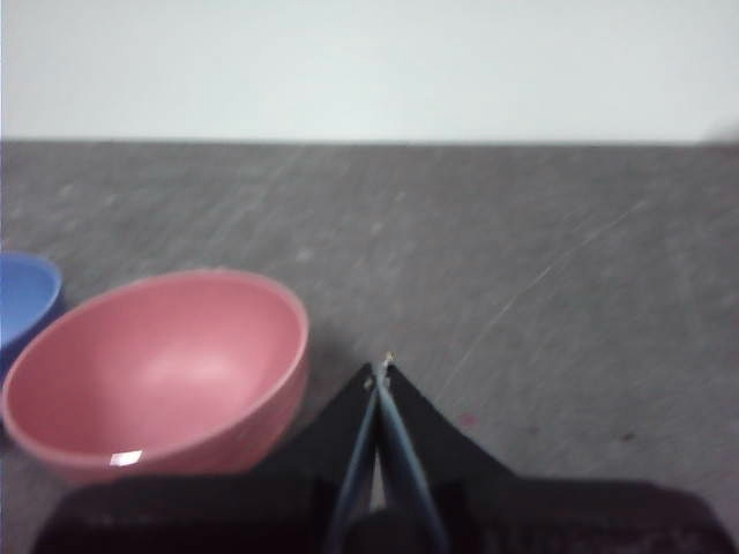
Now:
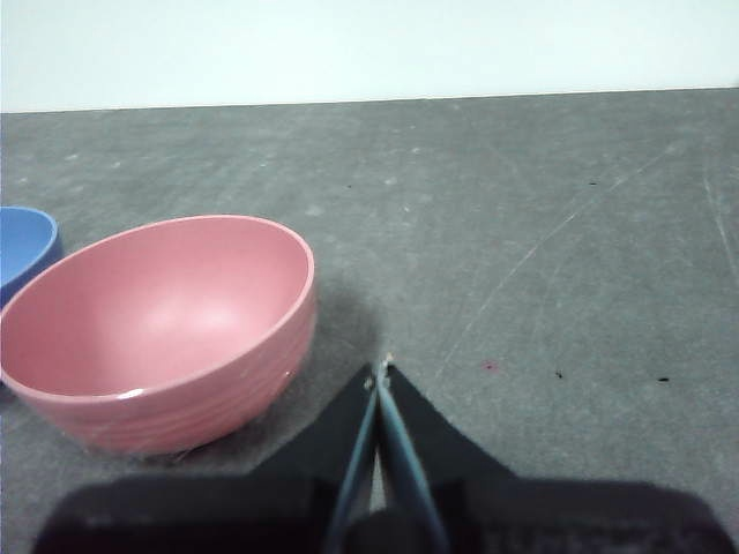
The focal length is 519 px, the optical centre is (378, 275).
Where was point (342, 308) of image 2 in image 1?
[331, 357]
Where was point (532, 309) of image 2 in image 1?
[509, 363]
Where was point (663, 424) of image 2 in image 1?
hidden
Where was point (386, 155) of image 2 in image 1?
[373, 199]
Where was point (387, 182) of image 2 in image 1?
[374, 228]
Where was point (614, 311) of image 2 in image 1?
[584, 367]
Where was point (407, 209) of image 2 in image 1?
[392, 256]
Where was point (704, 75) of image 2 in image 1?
[673, 131]
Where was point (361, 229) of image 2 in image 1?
[350, 275]
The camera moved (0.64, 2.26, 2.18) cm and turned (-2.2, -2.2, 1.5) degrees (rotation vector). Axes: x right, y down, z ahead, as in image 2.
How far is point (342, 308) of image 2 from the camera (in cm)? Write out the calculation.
Same point in image 1: (331, 357)
Lens distortion: small
Corrected for the turn = (331, 357) rotated by (2.2, 2.2, -1.5) degrees = (353, 337)
Shift in y = 337 - 308 = 29 px
Pixels from centre = 337 - 275 = 62 px
Depth = (focal length * move down - pixels from centre * move ahead) / shift = (519 * 2.26 - 62 * 2.18) / 29 = (1172.94 - 135.16) / 29 = 1037.78 / 29 = 35.8 cm
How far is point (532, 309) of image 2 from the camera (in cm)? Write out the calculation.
Same point in image 1: (509, 363)
Lens distortion: small
Corrected for the turn = (509, 363) rotated by (2.2, 2.2, -1.5) degrees = (532, 340)
Shift in y = 340 - 309 = 31 px
Pixels from centre = 340 - 275 = 65 px
Depth = (focal length * move down - pixels from centre * move ahead) / shift = (519 * 2.26 - 65 * 2.18) / 31 = (1172.94 - 141.7) / 31 = 1031.24 / 31 = 33.3 cm
